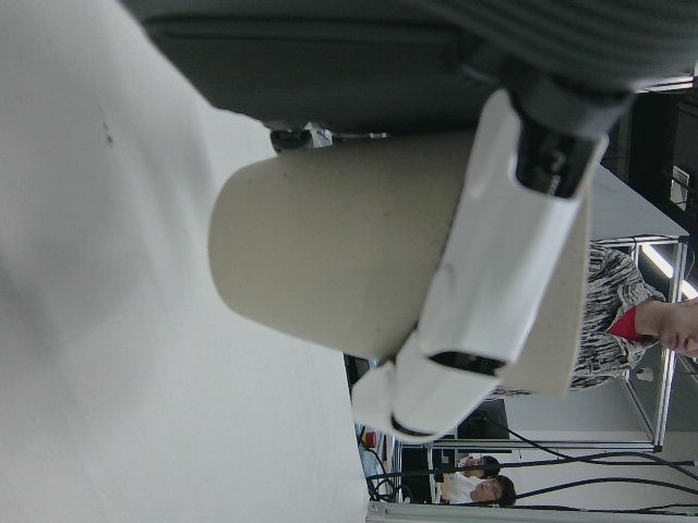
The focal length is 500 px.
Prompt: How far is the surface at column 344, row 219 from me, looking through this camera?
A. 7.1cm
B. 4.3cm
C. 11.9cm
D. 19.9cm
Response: C.

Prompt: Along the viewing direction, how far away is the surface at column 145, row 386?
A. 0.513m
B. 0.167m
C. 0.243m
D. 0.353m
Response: C.

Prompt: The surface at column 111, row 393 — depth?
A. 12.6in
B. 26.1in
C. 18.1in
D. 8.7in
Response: D.

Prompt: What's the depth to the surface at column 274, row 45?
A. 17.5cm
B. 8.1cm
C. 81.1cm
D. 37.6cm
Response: B.

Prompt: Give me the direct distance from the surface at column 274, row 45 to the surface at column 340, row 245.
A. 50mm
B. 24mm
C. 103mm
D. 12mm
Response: A.

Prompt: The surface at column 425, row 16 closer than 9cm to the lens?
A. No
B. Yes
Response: B.

